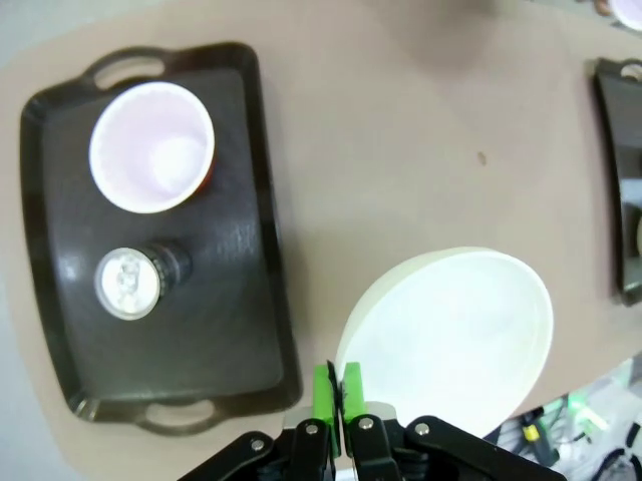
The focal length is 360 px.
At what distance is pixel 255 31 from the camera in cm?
34.6

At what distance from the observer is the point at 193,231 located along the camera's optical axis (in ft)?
1.130

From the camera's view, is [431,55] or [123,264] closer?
[123,264]

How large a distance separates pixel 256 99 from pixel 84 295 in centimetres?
26.5

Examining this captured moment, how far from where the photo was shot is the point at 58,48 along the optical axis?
298 mm

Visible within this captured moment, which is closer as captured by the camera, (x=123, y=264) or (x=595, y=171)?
(x=123, y=264)

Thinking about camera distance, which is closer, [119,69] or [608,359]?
[119,69]

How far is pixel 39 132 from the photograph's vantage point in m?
0.302

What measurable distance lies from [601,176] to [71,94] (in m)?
0.706

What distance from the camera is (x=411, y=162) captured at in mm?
387

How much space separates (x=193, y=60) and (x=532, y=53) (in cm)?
45.1

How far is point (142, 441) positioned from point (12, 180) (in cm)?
32.7

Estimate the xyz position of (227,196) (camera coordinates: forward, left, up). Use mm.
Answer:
(352, 85, 51)

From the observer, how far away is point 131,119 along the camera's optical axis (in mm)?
263

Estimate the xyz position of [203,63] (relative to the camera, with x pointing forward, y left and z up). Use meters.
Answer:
(0.334, 0.114, 0.193)

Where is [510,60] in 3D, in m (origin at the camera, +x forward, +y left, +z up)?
(0.397, -0.267, 0.255)

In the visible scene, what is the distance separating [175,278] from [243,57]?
0.764 ft

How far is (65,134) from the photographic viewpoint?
0.310m

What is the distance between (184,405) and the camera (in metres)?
0.351

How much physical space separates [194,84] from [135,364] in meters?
0.297

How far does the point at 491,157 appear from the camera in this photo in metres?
0.399
